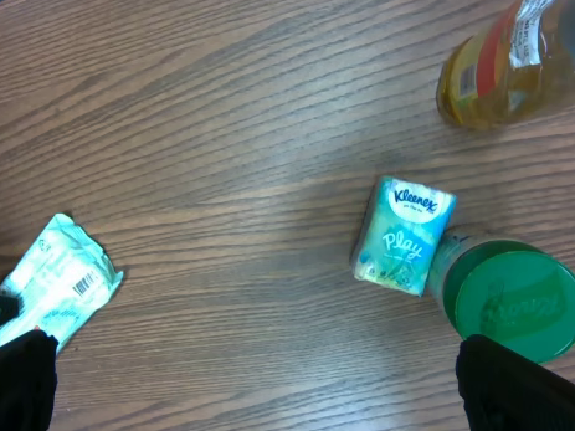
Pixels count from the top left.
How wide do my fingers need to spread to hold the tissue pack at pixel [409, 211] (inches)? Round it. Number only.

2

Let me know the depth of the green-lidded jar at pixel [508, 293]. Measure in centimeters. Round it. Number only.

21

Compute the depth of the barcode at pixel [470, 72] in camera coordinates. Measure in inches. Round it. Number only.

9

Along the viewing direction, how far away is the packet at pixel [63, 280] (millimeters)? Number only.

333

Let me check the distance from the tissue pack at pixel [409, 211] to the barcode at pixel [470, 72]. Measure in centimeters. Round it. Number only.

9

